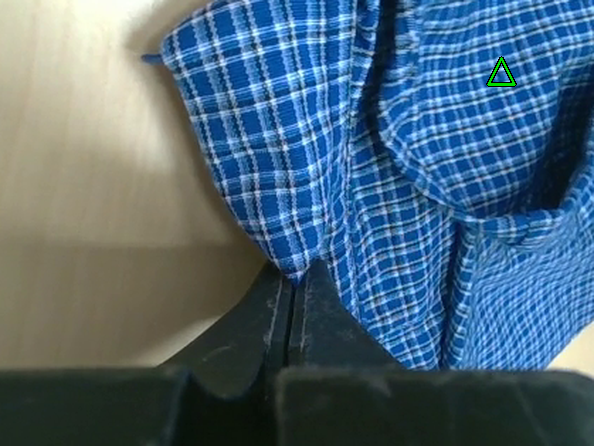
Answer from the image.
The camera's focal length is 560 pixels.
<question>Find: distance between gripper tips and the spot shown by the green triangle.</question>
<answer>~84 millimeters</answer>
